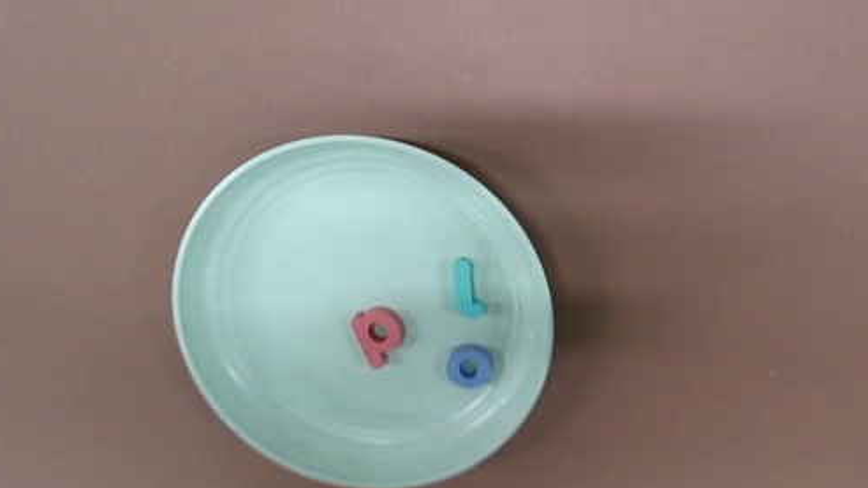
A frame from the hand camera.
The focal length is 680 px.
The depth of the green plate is 356 millimeters.
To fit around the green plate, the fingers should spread 194 millimeters.
